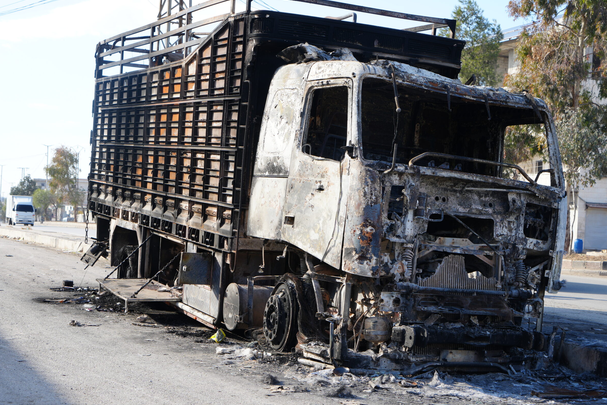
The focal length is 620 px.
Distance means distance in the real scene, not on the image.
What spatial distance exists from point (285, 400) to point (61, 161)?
201 ft

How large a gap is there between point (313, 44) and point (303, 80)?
0.99 metres

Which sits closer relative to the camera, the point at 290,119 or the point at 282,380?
the point at 282,380

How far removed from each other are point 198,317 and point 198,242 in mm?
982

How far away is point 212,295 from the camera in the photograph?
7.70 meters

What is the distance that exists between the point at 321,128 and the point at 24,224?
4972 centimetres

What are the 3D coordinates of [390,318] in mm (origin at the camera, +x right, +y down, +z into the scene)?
(778, 1038, 5541)

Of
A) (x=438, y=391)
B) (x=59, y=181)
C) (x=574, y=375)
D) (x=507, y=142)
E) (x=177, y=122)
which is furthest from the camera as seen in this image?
(x=59, y=181)

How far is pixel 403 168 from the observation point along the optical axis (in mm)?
5470

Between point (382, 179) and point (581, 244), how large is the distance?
25947mm

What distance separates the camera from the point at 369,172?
211 inches

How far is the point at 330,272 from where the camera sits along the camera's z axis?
6.06 m

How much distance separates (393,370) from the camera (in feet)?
18.2

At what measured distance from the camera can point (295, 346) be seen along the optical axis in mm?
6276

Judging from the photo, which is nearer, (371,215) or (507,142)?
(371,215)

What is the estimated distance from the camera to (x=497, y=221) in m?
5.96

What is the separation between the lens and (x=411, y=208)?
553 centimetres

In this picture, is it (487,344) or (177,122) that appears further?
(177,122)

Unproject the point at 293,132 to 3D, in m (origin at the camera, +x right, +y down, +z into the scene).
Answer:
(-0.11, -0.74, 6.45)

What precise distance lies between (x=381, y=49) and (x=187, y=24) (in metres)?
3.67

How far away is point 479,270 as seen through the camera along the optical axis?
20.2ft

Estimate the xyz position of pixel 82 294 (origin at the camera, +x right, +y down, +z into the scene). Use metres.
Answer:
(-3.88, 1.61, 10.80)

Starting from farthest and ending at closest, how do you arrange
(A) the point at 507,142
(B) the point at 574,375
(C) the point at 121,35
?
(A) the point at 507,142, (C) the point at 121,35, (B) the point at 574,375
